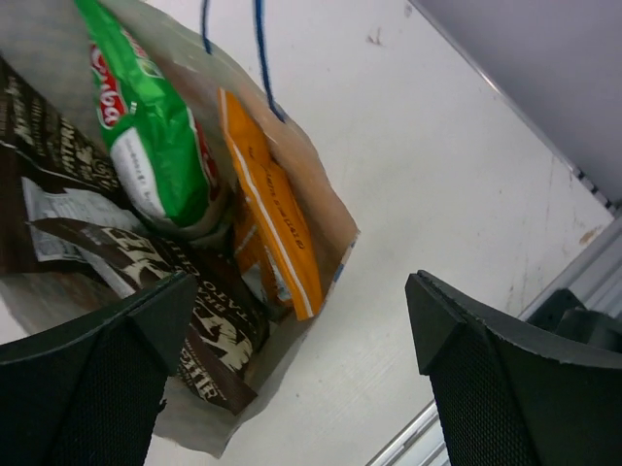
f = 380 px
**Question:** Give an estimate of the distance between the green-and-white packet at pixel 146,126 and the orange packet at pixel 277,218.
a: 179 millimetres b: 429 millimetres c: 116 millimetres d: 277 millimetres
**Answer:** c

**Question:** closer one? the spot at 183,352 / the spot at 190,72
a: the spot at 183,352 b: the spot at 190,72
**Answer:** a

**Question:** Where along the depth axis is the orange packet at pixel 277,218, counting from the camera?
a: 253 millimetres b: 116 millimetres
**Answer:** a

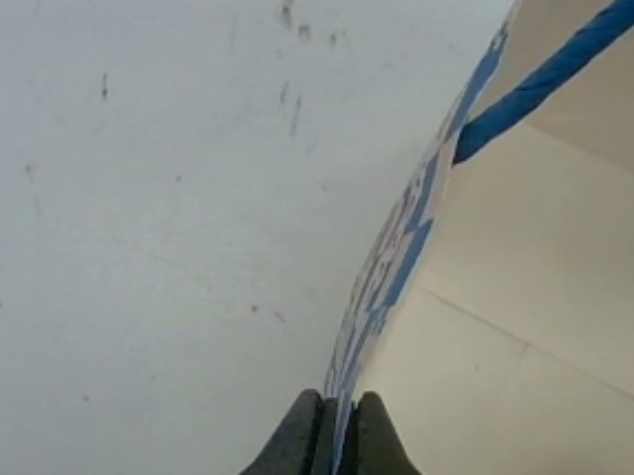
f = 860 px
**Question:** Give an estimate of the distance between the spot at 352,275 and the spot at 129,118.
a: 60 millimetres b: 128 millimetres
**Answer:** b

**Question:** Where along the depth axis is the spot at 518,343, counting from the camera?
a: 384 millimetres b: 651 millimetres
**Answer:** a

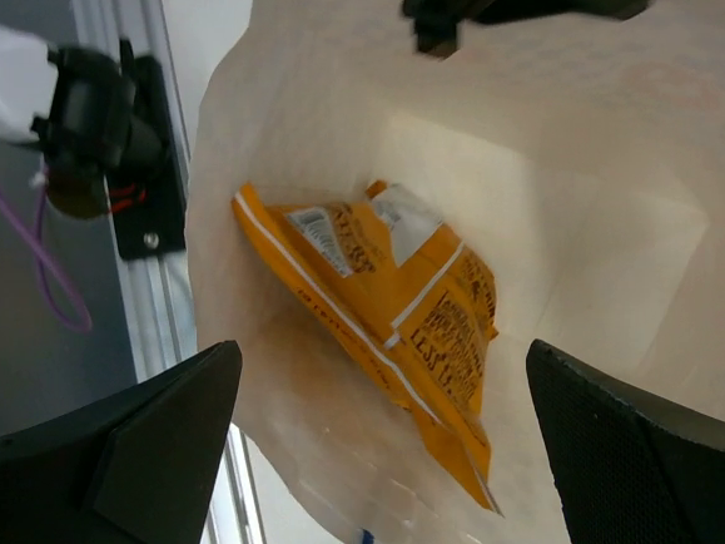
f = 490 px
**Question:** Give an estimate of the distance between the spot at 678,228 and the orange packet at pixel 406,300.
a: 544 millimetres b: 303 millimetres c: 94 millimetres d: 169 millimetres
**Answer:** b

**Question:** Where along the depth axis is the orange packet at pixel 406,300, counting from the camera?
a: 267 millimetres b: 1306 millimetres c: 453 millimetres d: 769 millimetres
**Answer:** a

